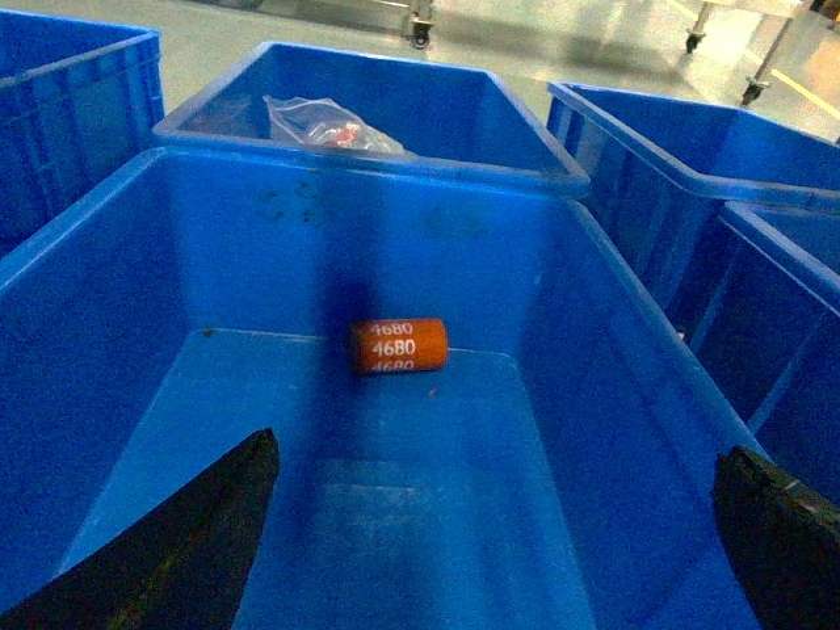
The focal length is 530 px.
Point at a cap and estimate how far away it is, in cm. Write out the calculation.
Location: (398, 348)
Endpoints: (351, 348), (448, 343)
Size in pixels = √((448 − 351)² + (348 − 343)²) = 97 px
Real size ≈ 8.2 cm
Depth = focal length × real size / size in pixels = 530 × 8.2 / 97 = 44.8 cm
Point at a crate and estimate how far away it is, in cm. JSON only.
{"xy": [78, 301], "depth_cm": 28.3}
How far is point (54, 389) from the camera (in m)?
0.269
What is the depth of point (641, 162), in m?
0.564
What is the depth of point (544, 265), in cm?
44.5
